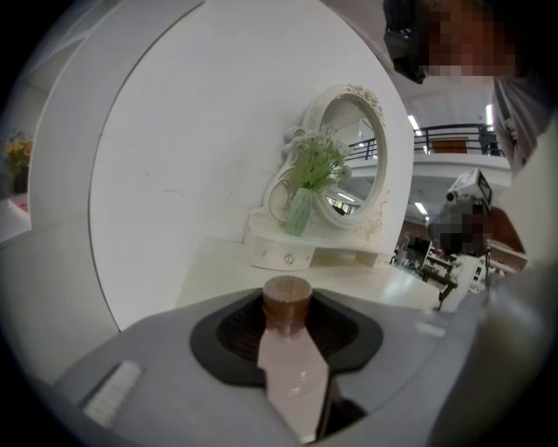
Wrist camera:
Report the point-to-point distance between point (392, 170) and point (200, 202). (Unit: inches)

39.1in

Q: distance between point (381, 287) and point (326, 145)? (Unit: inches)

19.1in

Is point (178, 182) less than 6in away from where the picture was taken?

No

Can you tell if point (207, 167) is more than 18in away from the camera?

No

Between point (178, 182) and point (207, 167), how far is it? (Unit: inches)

4.1in

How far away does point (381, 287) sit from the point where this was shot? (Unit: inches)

14.3in

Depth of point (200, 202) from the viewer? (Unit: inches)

14.6in

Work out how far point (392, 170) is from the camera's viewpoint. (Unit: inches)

24.4in

